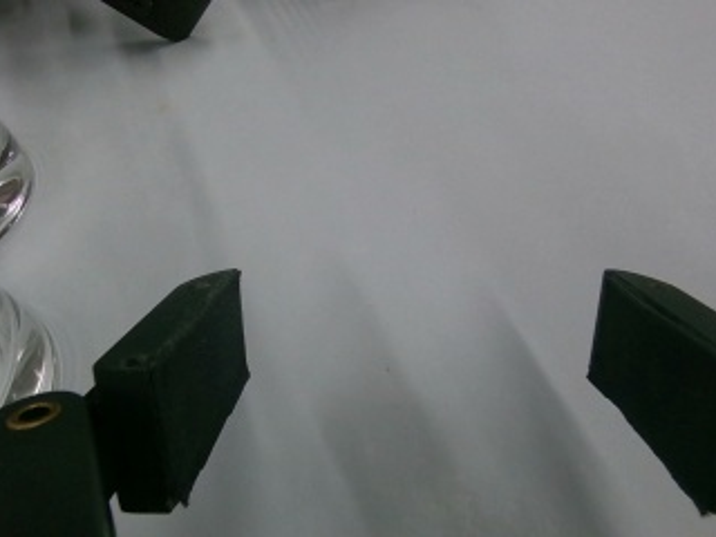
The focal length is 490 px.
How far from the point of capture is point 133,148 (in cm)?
17.4

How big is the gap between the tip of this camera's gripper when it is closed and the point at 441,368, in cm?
2.5

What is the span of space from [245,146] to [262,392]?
0.087m

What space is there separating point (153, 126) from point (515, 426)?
0.513 ft

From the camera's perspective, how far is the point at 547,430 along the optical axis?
11.5cm

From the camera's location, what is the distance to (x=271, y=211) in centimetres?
15.5

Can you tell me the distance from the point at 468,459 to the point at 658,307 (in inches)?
2.29

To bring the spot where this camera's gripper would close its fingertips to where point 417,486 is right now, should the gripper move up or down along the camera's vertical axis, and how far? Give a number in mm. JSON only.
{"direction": "down", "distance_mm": 44}

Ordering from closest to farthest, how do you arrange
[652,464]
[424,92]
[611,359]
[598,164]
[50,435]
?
1. [50,435]
2. [611,359]
3. [652,464]
4. [598,164]
5. [424,92]

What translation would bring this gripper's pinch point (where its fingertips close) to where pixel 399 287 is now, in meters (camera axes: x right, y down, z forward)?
(-0.002, -0.001, 0.026)

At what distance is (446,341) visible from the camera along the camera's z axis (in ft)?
0.421

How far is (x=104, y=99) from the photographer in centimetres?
18.8

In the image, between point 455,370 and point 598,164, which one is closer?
point 455,370

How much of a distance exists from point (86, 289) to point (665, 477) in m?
0.161

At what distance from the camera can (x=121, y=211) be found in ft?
0.524

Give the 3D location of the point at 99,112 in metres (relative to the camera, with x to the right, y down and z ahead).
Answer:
(-0.096, -0.058, 0.184)

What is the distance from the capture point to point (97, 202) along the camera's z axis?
0.162 m

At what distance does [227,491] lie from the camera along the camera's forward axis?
115mm

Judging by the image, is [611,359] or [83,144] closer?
[611,359]

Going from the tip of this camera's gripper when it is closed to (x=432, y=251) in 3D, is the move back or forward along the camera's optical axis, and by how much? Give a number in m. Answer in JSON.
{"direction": "forward", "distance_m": 0.030}

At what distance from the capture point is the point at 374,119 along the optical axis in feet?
0.561

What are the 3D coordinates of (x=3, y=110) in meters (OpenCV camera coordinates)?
(-0.135, -0.060, 0.190)

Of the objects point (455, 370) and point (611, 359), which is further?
point (455, 370)

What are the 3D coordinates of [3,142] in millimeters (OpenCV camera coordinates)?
(-118, -42, 166)

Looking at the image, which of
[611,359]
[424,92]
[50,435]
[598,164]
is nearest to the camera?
[50,435]

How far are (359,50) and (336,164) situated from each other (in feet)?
0.194

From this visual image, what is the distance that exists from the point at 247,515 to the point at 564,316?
0.307 feet
